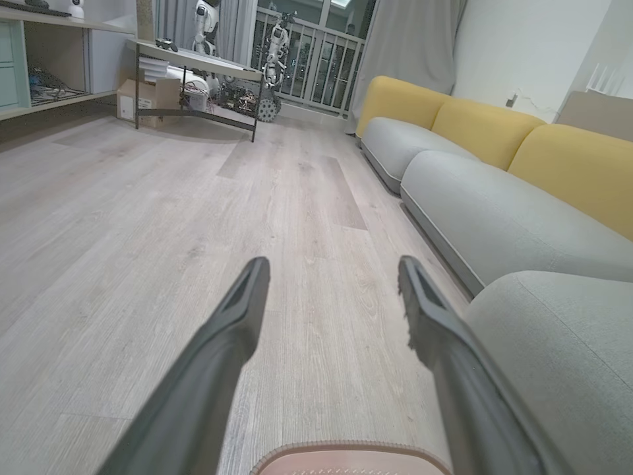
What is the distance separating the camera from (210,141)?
2.090 m

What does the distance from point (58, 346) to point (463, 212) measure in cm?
124.2

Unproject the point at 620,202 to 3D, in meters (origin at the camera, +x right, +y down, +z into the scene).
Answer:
(1.211, -0.136, 1.152)

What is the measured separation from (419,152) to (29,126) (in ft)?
6.651

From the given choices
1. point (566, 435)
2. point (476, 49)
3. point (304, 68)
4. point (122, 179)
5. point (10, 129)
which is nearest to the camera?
point (566, 435)

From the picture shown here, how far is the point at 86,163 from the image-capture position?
4.619ft

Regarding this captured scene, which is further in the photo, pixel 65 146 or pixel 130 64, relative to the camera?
pixel 130 64

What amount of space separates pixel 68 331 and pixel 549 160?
2.017 meters

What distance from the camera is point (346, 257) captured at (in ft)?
3.929

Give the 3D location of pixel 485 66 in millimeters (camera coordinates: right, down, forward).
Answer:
(1554, -1583, 2769)

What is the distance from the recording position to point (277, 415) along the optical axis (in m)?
0.628

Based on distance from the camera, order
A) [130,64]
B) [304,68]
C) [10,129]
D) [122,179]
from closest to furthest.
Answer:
[122,179] → [10,129] → [130,64] → [304,68]

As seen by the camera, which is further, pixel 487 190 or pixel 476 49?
pixel 476 49

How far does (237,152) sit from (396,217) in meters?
1.064

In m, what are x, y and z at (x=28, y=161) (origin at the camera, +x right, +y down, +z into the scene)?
(-1.141, -0.300, 1.306)

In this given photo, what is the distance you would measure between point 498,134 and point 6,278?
2336mm

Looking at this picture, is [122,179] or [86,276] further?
[122,179]

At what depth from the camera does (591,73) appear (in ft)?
5.945

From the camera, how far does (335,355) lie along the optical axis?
2.567 ft

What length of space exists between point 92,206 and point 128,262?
35.7cm

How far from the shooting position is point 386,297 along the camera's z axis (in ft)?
3.360

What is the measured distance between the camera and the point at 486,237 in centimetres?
104.7

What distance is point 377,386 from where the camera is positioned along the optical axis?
72.5cm
